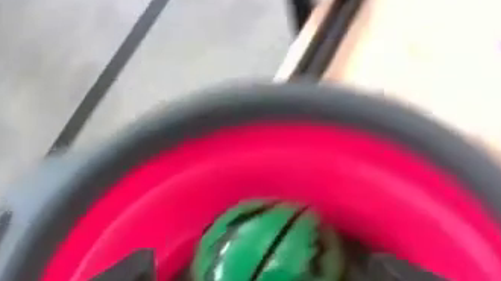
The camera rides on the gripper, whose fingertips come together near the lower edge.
Give the distance from the end effector fingertips to the bowl at pixel x=442, y=204. [m] ~0.090 m
How far left or right should I steer the arm to line up with the green striped melon ball at pixel x=269, y=272 in m? 0.008 m right
Tool tip moves 0.1 m along its heading. Still short of the green striped melon ball at pixel x=269, y=272 afterwards? (Y/N) N
